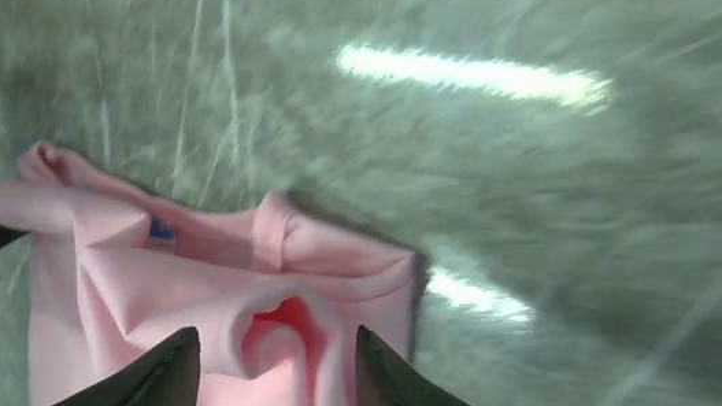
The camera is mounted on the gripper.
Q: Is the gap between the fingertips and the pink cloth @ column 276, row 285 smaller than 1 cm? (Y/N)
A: N
